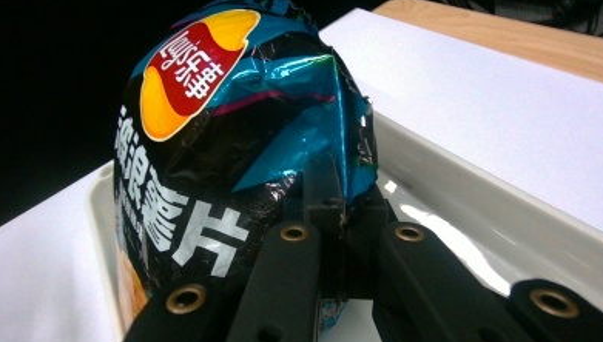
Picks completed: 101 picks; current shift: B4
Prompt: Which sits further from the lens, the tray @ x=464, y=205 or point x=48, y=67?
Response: Depth comparison of point x=48, y=67 and the tray @ x=464, y=205: the farther is point x=48, y=67.

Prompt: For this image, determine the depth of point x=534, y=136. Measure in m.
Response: The camera sees point x=534, y=136 at a depth of 0.226 metres.

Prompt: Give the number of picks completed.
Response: 101 picks

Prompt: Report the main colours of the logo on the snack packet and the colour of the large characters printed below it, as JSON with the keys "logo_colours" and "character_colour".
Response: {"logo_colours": ["red", "yellow"], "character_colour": "white"}

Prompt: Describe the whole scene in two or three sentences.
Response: A black gripper is closed around a shiny black and blue Lay's snack bag. The bag is over a white tray on a white surface, with a strip of wood-coloured surface and a dark area in the background.

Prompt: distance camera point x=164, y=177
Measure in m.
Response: The z-distance from the camera to point x=164, y=177 is 0.104 metres.

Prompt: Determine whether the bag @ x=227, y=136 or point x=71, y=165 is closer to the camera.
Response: Depth-wise, of the bag @ x=227, y=136 and point x=71, y=165, the nearer is the bag @ x=227, y=136.

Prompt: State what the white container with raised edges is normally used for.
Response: Holding or carrying items

